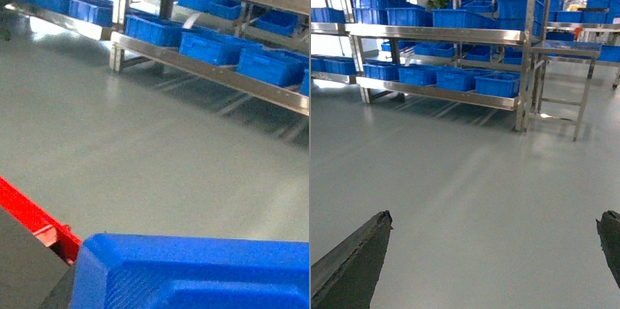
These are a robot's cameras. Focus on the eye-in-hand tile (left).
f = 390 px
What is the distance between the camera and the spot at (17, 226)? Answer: approx. 49.8 centimeters
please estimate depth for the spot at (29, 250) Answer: approx. 46.9 centimeters
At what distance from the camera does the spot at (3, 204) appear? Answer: approx. 54.3 centimeters
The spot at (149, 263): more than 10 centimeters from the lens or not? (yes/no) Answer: no
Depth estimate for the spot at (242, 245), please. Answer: approx. 6.9 centimeters
